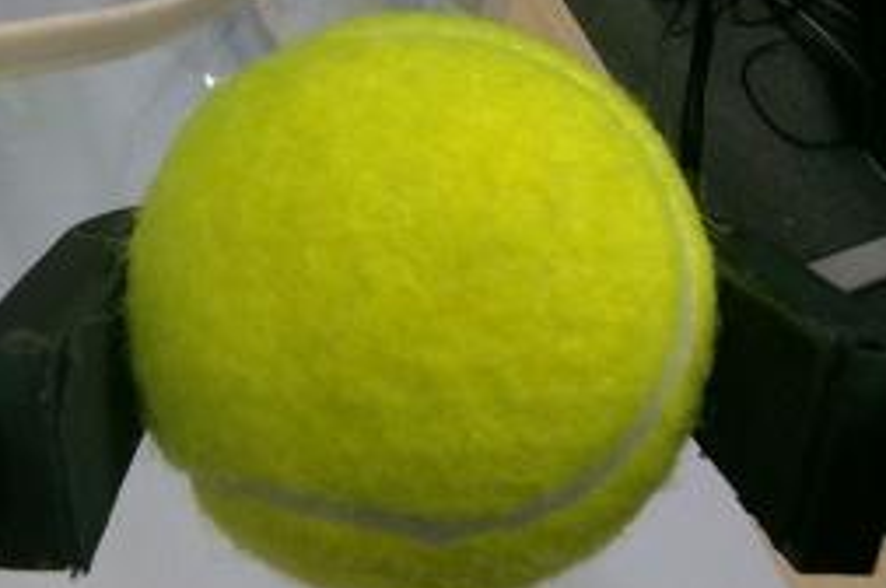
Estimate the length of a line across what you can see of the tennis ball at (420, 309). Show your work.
Physical size ≈ 6.0 cm
Opposite edges: (127, 309), (712, 309)
Size in the image = 712 - 127 = 585 px
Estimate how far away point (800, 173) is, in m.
1.436
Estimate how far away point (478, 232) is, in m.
0.070
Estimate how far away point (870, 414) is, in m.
0.068
